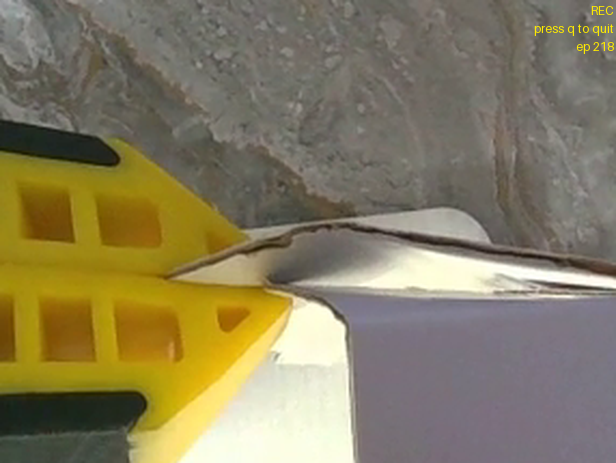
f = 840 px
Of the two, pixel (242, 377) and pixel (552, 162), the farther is pixel (552, 162).
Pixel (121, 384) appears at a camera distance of 12.3 cm.
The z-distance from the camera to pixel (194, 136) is 28.8 cm.
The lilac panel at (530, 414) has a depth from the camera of 9.9 cm.
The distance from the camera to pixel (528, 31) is 25.0 cm.
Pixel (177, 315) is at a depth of 13.3 cm.
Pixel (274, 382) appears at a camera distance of 27.2 cm.
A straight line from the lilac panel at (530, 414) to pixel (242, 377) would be 5.9 cm long.
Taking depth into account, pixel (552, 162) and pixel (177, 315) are 15.0 cm apart.
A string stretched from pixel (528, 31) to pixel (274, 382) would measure 13.5 cm.
